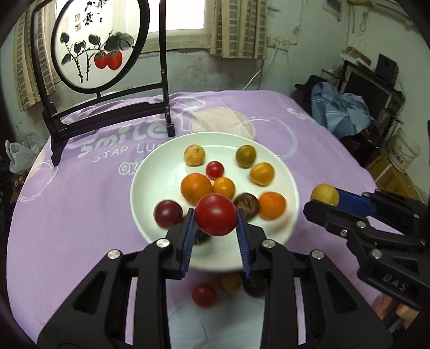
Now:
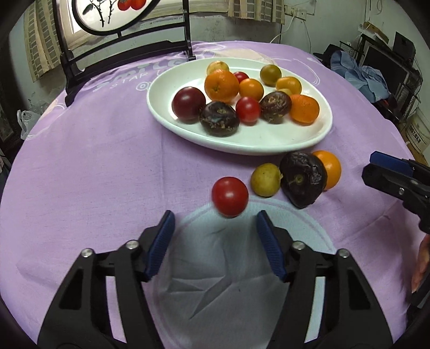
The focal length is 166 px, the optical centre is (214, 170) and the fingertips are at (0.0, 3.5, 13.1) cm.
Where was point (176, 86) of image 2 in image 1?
[155, 174]
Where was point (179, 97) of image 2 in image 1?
[160, 210]
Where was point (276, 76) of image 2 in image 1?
[251, 159]
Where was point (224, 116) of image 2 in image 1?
[198, 234]
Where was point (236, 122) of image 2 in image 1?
[208, 235]
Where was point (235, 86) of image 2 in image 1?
[208, 192]
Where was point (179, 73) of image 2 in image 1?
[158, 159]
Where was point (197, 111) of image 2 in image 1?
[176, 222]
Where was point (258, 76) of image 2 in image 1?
[233, 157]
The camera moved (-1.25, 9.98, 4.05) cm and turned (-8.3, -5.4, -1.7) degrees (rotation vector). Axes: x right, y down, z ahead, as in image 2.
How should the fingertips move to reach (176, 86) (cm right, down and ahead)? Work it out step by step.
In image 1: (155, 174)
Lens distortion: too large to triangulate
Depth ≈ 23.1 cm
Right of the camera ≈ -6.1 cm
Down from the camera ≈ -13.2 cm
Offset = (right, down, depth) − fingertips = (-6.1, -13.2, 23.1) − (0.0, 3.5, 13.1) = (-6.1, -16.7, 10.0) cm
Between the fingers? no
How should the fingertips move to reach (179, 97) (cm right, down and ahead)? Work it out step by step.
In image 1: (160, 210)
Lens distortion: too large to triangulate
Depth ≈ 16.1 cm
Right of the camera ≈ -3.7 cm
Down from the camera ≈ -7.8 cm
Offset = (right, down, depth) − fingertips = (-3.7, -7.8, 16.1) − (0.0, 3.5, 13.1) = (-3.7, -11.3, 3.0) cm
Between the fingers? no
